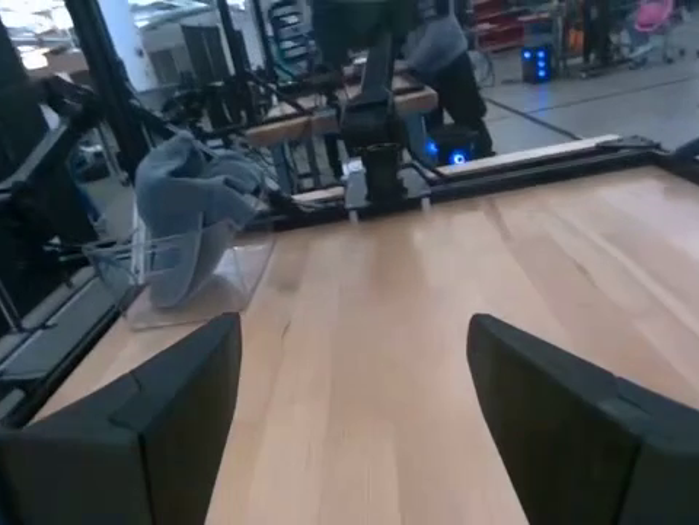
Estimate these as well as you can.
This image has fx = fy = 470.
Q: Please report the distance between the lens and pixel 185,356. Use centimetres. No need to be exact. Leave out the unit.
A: 8
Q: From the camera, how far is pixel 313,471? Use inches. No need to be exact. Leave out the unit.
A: 12
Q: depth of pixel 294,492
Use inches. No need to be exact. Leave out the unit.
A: 11
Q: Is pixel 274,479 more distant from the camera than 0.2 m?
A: Yes
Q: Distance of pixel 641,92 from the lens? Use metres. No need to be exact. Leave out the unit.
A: 4.27
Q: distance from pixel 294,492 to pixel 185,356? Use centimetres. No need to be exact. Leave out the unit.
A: 24
